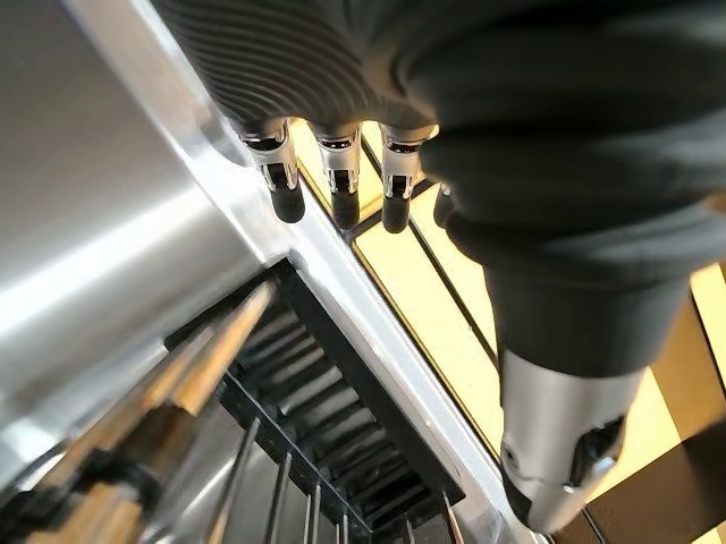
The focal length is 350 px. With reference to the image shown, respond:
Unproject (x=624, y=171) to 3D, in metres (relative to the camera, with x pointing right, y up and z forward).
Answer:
(0.033, 0.016, 0.046)

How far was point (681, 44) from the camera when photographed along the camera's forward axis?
0.039m

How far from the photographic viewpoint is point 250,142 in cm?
12.9

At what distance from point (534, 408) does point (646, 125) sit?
5.1 cm

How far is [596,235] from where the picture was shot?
5.2cm

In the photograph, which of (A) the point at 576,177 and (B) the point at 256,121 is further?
(B) the point at 256,121

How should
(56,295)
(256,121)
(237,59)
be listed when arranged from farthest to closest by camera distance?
(56,295) > (256,121) > (237,59)

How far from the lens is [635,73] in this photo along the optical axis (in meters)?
0.041

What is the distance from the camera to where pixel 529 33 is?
4.2 centimetres

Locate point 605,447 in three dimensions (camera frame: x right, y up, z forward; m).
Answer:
(0.046, -0.030, 0.070)

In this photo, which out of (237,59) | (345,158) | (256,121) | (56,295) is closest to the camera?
(237,59)

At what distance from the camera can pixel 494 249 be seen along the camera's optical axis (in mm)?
60

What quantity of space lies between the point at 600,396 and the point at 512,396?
0.054 feet

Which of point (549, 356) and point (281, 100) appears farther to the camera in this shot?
point (281, 100)

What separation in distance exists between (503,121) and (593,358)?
4.1 cm

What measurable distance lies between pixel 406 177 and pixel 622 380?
122 millimetres

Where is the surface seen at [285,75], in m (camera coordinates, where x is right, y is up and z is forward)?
(-0.019, 0.049, 0.080)

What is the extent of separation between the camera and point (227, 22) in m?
0.067

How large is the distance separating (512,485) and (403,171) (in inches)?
4.88

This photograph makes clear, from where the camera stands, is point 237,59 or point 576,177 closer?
point 576,177

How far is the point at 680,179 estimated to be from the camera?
1.81 inches

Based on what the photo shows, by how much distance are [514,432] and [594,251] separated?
1.78 inches

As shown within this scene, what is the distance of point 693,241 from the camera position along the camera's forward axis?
5.0 centimetres
